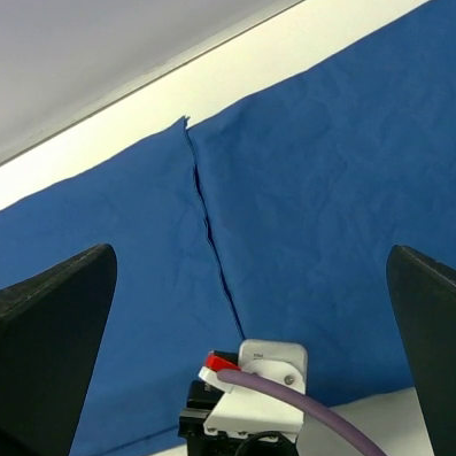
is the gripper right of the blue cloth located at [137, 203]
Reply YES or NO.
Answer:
YES
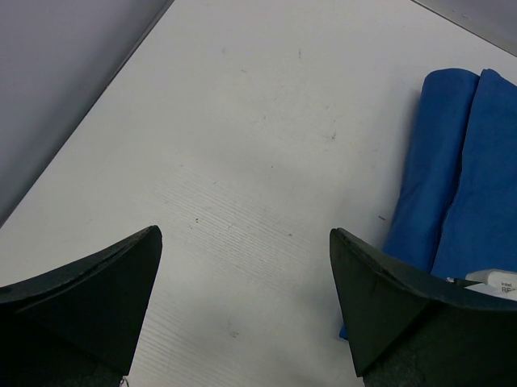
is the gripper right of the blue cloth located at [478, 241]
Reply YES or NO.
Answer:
NO
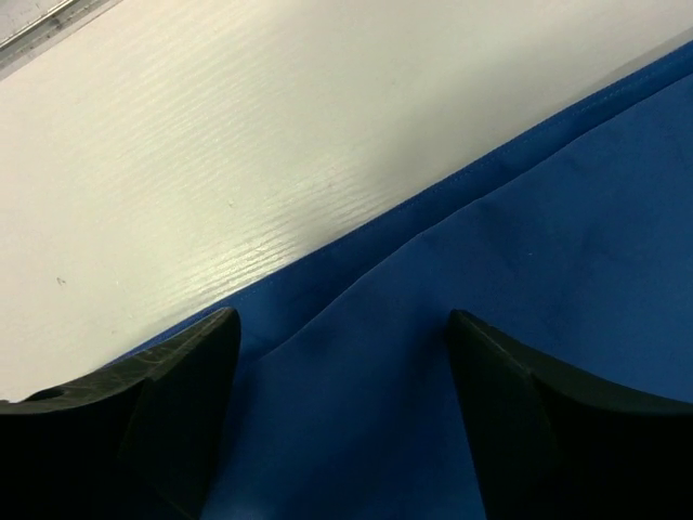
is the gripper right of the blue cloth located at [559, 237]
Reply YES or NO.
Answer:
NO
